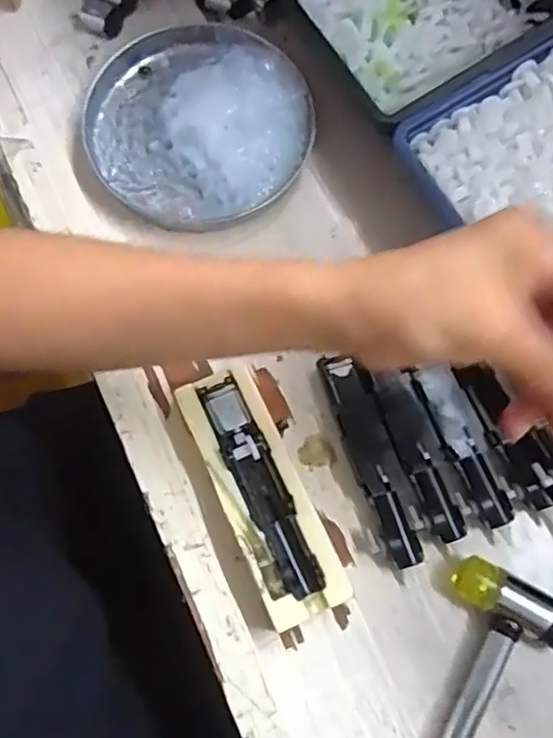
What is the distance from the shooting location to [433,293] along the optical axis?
23.9 centimetres

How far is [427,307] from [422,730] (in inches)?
9.36

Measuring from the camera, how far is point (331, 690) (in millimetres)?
351

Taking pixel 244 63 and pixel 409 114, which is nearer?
pixel 409 114

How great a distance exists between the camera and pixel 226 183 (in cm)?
40.7

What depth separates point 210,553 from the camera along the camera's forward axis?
0.362 meters

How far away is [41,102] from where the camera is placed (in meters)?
0.423

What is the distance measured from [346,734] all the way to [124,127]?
1.270 feet

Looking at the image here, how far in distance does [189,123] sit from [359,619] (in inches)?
12.40

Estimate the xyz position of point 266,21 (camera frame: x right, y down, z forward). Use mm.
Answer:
(-7, -242, 448)

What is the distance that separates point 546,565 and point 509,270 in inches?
8.13

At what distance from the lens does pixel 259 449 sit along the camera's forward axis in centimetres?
35.7

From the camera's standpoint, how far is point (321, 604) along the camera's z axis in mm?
342

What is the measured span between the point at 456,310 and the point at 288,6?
304mm

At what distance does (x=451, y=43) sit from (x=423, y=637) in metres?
0.360

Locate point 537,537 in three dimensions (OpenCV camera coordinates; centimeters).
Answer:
(14.4, 9.4, 37.9)

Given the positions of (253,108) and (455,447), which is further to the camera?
(253,108)

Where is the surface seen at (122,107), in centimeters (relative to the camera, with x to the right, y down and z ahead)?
(-10.5, -17.7, 43.0)

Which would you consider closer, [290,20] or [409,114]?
[409,114]

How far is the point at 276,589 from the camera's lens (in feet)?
1.130

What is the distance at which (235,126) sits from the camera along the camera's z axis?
404 millimetres
